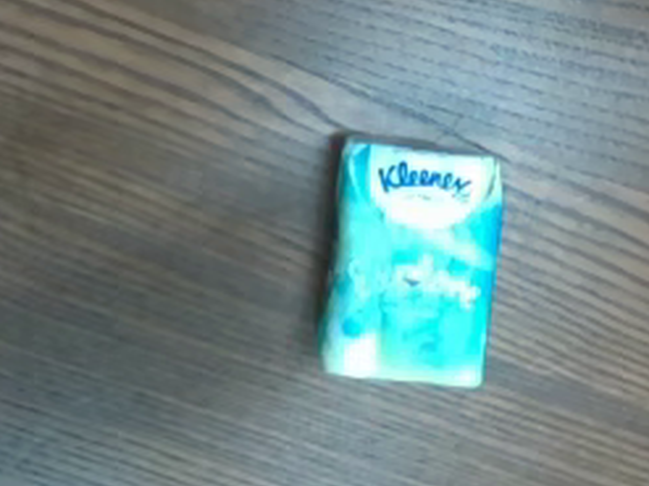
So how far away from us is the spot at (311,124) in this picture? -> About 289 millimeters from the camera.
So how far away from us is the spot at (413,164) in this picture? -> About 266 millimeters from the camera.
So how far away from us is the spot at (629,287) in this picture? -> About 306 millimeters from the camera.
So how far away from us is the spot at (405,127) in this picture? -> About 291 millimeters from the camera.
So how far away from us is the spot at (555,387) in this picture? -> About 309 millimeters from the camera.
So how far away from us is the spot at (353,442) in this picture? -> About 307 millimeters from the camera.
